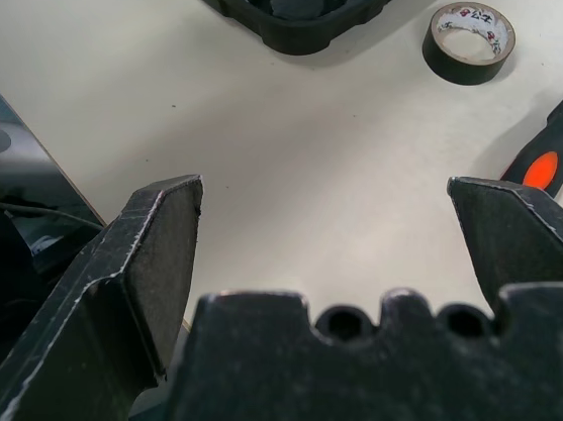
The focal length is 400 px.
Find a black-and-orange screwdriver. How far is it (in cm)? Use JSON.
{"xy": [543, 164], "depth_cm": 20.4}
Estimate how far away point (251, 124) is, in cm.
22.0
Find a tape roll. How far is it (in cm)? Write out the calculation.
Position in the image: (469, 67)
Opposite edges: (429, 29), (508, 58)
Span in pixels = sqrt((508 - 429)^2 + (58 - 29)^2) = 84 px
Physical span: about 4.8 cm
Depth = focal length * physical span / span in pixels = 400 * 4.8 / 84 = 22.9 cm
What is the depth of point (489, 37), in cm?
24.4
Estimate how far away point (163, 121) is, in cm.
22.1
